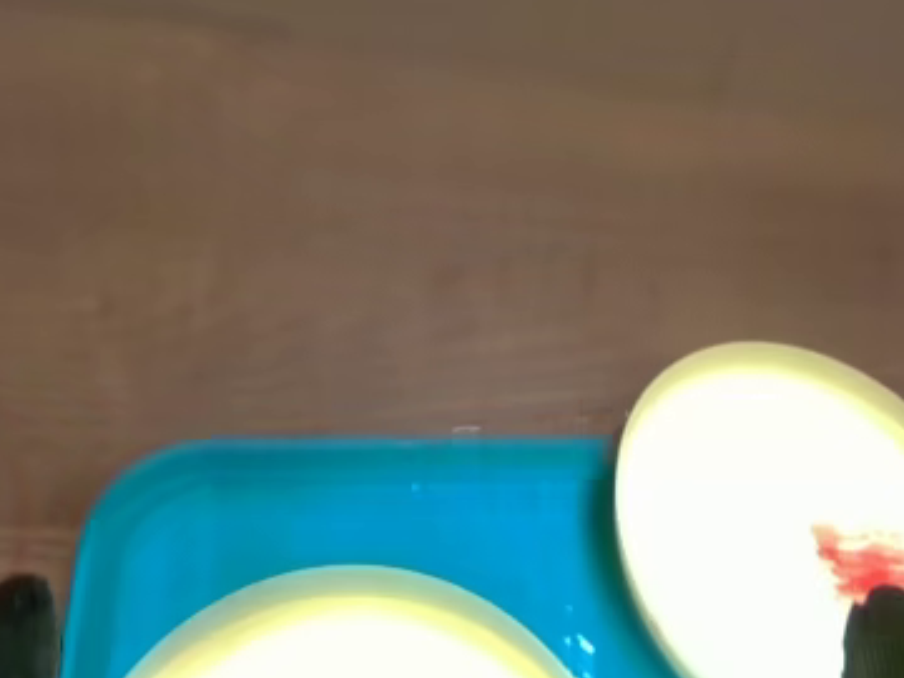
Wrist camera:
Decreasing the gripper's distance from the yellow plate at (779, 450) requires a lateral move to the right.
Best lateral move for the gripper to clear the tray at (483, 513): left.
